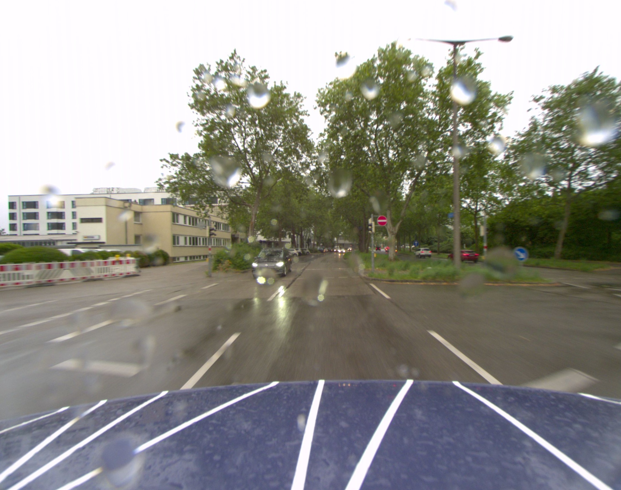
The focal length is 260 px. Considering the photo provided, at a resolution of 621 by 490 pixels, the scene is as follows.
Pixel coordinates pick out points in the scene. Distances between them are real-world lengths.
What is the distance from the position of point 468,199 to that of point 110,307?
3319 centimetres

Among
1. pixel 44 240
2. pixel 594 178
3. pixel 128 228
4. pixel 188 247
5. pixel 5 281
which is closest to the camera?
pixel 5 281

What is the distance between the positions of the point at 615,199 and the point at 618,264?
5.79 meters

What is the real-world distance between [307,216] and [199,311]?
4157 cm

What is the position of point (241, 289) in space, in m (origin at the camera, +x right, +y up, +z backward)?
(-2.82, -1.85, -10.84)

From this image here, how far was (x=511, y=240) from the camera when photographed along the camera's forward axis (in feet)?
112

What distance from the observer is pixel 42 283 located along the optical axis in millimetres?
12350

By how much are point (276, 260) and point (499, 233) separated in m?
34.2

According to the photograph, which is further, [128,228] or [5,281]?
[128,228]

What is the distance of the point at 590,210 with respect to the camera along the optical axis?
21509 millimetres

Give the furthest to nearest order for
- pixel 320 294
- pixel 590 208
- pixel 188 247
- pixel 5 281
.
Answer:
pixel 188 247, pixel 590 208, pixel 5 281, pixel 320 294

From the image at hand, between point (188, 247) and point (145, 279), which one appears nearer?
point (145, 279)

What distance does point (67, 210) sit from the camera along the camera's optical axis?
253 feet

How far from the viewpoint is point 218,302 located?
8383 mm

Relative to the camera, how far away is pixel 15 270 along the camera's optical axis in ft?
38.5

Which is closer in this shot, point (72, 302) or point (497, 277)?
point (72, 302)

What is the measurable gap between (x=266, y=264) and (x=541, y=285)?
40.7 ft

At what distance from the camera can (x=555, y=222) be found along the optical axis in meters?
33.0

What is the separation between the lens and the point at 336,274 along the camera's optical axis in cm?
1497

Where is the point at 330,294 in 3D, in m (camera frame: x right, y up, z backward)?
(0.70, -1.73, -9.01)

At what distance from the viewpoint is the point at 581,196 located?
814 inches

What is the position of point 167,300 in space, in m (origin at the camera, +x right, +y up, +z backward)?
(-4.92, -1.92, -9.23)

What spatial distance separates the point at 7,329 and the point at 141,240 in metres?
30.2
